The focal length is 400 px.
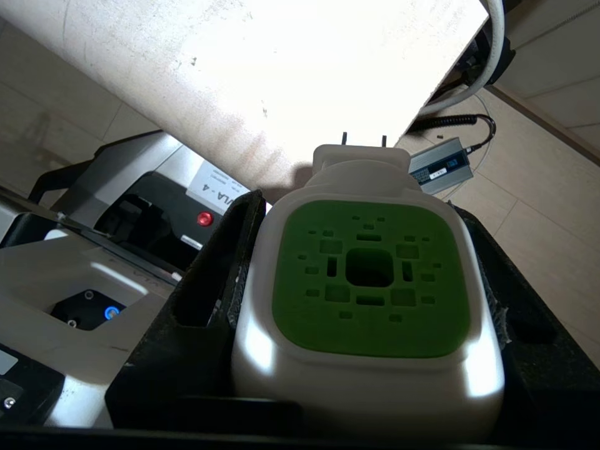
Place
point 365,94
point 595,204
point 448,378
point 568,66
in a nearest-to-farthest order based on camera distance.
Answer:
point 448,378 → point 365,94 → point 568,66 → point 595,204

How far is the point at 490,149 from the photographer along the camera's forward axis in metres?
0.963

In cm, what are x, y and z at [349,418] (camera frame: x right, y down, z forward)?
(0.9, 3.5, 7.4)

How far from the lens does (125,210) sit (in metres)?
0.729

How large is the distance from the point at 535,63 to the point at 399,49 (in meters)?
0.666

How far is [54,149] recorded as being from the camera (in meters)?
0.967

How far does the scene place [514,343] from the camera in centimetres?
8.0

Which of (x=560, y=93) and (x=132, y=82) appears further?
(x=560, y=93)

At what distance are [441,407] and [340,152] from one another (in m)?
0.084

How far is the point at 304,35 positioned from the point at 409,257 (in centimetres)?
16.9

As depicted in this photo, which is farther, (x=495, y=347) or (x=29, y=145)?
(x=29, y=145)

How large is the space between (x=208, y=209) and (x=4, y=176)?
0.600 m

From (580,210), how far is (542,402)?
109.6 cm

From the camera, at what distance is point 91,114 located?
0.952 m

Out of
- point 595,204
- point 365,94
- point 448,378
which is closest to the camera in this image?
point 448,378

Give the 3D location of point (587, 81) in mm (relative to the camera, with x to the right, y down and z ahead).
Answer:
(491, -245, 675)

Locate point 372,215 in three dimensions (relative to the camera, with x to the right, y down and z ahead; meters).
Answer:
(0.017, -0.002, 0.094)

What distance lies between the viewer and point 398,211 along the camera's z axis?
9.4cm

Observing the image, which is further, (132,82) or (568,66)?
(568,66)

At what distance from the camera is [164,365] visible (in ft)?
0.255

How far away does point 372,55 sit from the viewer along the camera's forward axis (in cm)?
21.9

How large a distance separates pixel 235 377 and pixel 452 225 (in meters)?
0.057

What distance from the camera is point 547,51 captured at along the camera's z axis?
67.2cm
